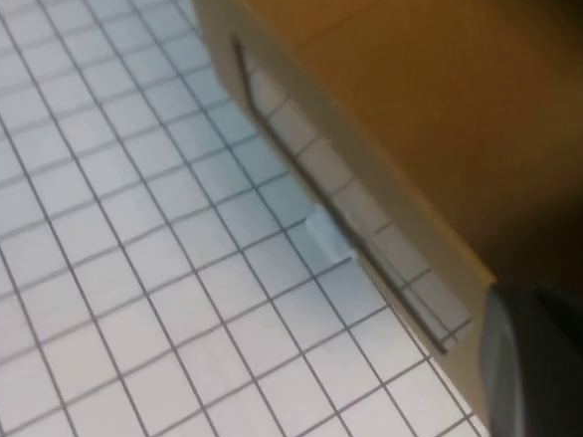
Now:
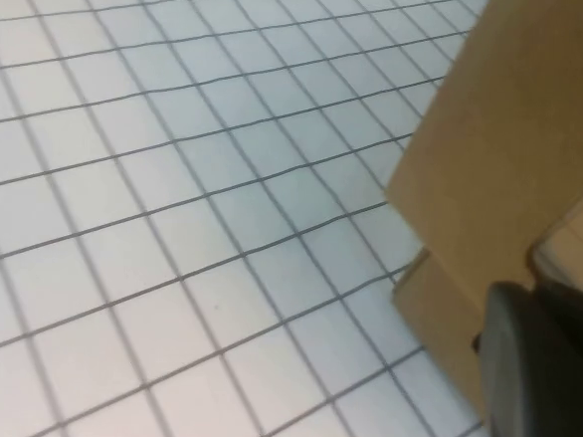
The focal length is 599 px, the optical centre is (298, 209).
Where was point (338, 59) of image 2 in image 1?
out of view
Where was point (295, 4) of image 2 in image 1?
out of view
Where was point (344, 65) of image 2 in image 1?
out of view
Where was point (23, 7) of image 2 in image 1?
out of view
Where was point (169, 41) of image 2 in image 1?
out of view
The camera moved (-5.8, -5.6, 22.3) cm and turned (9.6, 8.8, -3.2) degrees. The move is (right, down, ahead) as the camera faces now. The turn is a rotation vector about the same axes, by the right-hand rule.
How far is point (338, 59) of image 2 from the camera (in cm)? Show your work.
Match in image 1: out of view, so can't triangulate
Depth by eye ≈ 51.5 cm
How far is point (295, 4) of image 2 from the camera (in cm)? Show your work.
Match in image 1: out of view, so can't triangulate
Depth by eye ≈ 55.3 cm
